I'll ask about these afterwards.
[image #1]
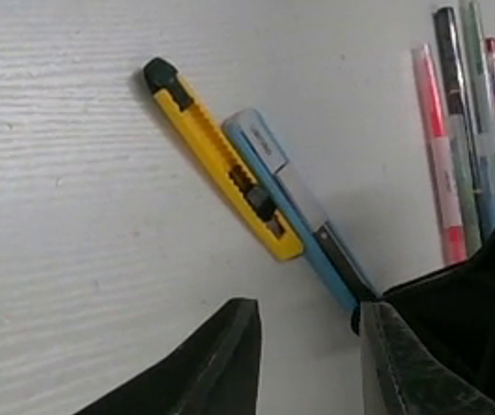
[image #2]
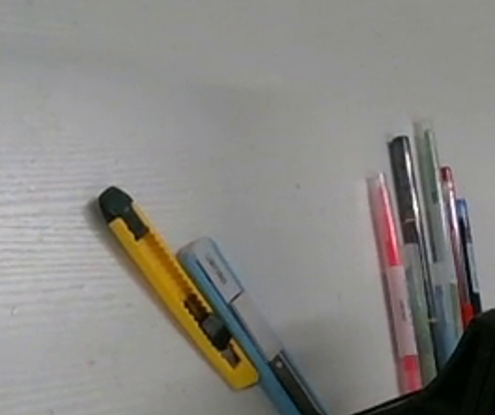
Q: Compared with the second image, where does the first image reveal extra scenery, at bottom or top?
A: Bottom.
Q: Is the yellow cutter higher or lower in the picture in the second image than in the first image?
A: Lower.
